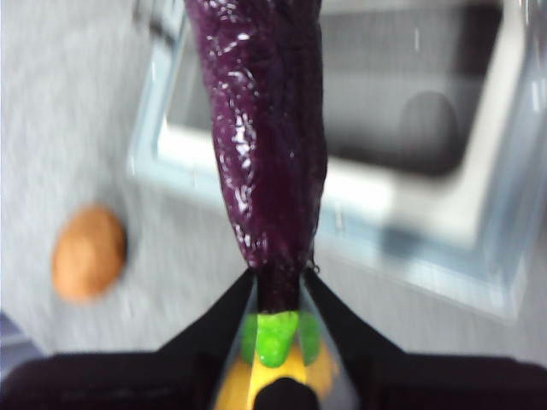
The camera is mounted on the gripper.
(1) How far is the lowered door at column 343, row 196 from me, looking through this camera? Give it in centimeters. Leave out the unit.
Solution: 21.0
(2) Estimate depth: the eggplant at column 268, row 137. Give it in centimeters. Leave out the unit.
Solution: 10.4
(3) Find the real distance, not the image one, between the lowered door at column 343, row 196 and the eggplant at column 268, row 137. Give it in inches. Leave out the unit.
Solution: 4.4
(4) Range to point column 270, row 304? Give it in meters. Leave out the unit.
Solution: 0.119
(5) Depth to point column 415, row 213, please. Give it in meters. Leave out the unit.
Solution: 0.186
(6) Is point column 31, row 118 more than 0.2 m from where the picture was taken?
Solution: Yes.
